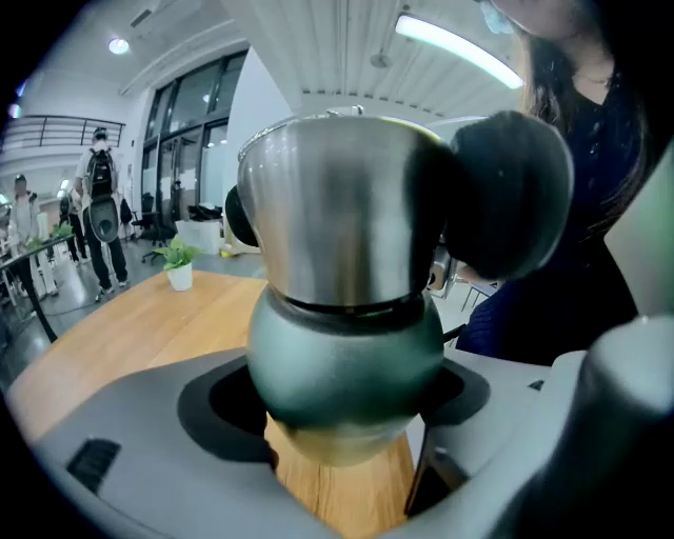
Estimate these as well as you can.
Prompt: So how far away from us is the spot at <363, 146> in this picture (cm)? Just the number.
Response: 3.5

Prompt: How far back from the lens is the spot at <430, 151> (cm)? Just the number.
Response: 3.9

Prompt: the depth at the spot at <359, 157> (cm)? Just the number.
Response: 3.6

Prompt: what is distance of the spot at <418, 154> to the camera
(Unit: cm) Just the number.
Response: 3.8

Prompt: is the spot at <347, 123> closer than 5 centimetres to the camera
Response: yes

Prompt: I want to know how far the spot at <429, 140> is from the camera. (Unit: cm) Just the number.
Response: 3.7

